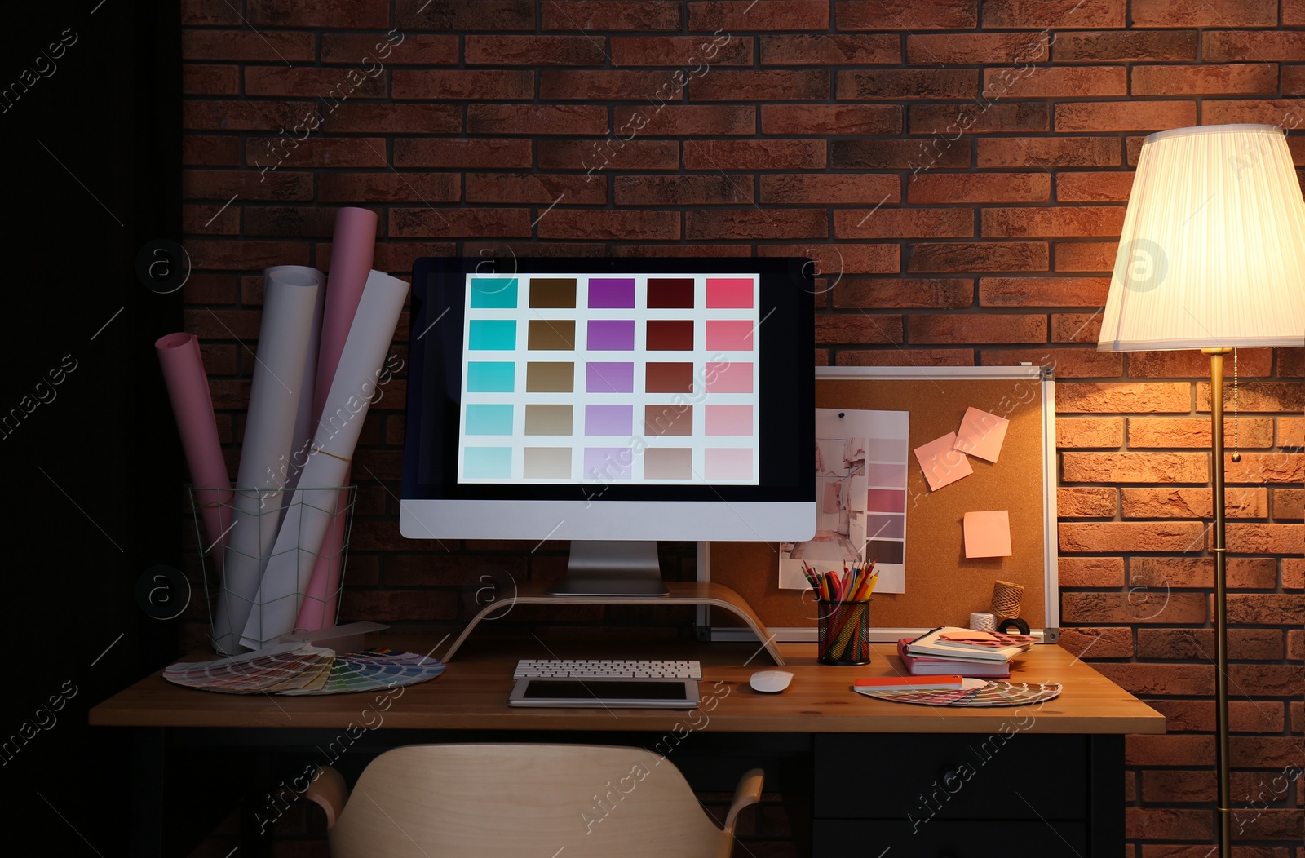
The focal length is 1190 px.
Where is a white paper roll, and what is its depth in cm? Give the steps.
Position in the image: (265, 444)
Edges: (226, 652), (297, 266)
Span in pixels = sqrt((297 - 226)**2 + (652 - 266)**2) = 392 px
Real span ~ 62.5 cm
Depth = focal length * real span / span in pixels = 1190 * 62.5 / 392 = 189.7 cm
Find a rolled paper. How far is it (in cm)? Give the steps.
Position in the image: (334, 335)
Edges: (315, 629), (350, 206)
Span in pixels = sqrt((350 - 315)**2 + (629 - 206)**2) = 424 px
Real span ~ 70.9 cm
Depth = focal length * real span / span in pixels = 1190 * 70.9 / 424 = 199.0 cm
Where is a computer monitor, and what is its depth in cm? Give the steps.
Position in the image: (611, 406)
Edges: (408, 409), (811, 406)
Span in pixels = sqrt((811 - 408)**2 + (409 - 406)**2) = 403 px
Real span ~ 63.6 cm
Depth = focal length * real span / span in pixels = 1190 * 63.6 / 403 = 187.8 cm
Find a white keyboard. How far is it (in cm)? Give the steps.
Position in the image: (606, 669)
Edges: (517, 668), (701, 669)
Span in pixels = sqrt((701 - 517)**2 + (669 - 668)**2) = 184 px
Real span ~ 27.3 cm
Depth = focal length * real span / span in pixels = 1190 * 27.3 / 184 = 176.6 cm
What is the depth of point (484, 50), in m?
2.139
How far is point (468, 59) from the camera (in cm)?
214.1
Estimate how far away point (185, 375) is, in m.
1.873
